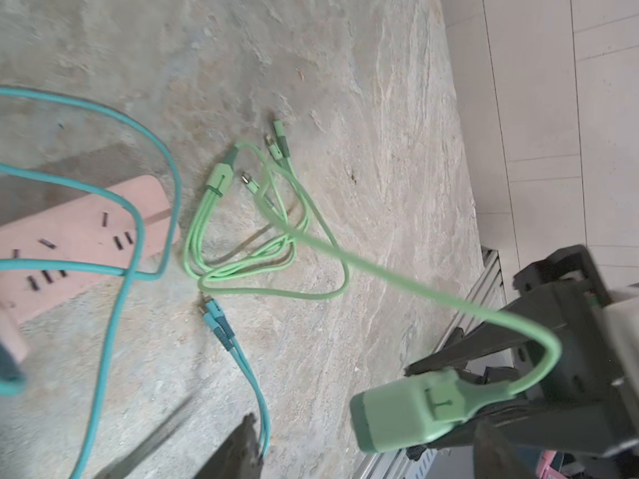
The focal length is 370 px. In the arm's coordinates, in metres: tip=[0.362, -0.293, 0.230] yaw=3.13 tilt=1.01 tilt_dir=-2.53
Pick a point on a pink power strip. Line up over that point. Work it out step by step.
Pink power strip: at (84, 230)
Spot straight below the gripper: (89, 323)
Error right in the image ≈ -0.012 m
Error up in the image ≈ 0.053 m
Image right, in the arm's axes = (cos(yaw), sin(yaw)) = (cos(3.13), sin(3.13)) = (-1.000, 0.012)
Image up, in the arm's axes = (-sin(yaw), cos(yaw)) = (-0.012, -1.000)
Move = error right × image right + error up × image up = -0.012 × (-1.000, 0.012) + 0.053 × (-0.012, -1.000) = (0.011, -0.053) m
Target = tip + move = (0.362, -0.293) + (0.011, -0.053) = (0.373, -0.346) m
Length of the move = √(0.011² + (-0.053)²) = 0.054 m
Lined up to begin with (within 0.02 m)? 0.054 ≥ 0.02, so no
